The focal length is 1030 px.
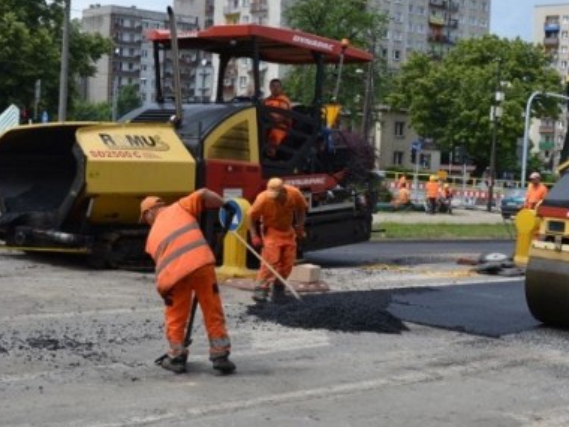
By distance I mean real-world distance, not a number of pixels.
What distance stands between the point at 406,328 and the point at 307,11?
233ft

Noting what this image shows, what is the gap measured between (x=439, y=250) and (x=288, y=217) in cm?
940

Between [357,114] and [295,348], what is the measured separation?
57.1 m

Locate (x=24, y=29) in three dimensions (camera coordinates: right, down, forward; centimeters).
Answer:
(-1003, -713, 4041)

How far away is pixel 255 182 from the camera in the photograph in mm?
13684

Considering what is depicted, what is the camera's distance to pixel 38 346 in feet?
26.7

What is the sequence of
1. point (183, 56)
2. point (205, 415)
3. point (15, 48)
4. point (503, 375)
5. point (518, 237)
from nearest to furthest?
1. point (205, 415)
2. point (503, 375)
3. point (518, 237)
4. point (183, 56)
5. point (15, 48)

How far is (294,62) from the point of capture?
15209 millimetres

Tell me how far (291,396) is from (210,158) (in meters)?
6.58

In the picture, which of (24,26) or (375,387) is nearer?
(375,387)

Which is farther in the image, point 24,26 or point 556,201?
point 24,26

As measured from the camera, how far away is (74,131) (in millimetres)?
12954

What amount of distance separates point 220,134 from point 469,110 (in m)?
63.1

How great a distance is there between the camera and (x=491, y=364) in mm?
8328

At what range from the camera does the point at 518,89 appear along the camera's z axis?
243 feet

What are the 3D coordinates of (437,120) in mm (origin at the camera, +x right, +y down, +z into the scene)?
(11631, -7043, 77264)

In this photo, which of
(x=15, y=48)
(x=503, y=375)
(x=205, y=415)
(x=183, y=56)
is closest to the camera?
(x=205, y=415)

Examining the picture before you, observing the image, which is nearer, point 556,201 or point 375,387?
point 375,387

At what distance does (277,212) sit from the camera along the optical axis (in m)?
11.0

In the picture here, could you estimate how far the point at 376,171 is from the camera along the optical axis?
15.7 meters

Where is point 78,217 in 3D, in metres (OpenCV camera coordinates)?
(-2.56, 0.05, 13.02)

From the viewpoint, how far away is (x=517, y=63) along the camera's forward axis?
3024 inches

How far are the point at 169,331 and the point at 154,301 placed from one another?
3.38m
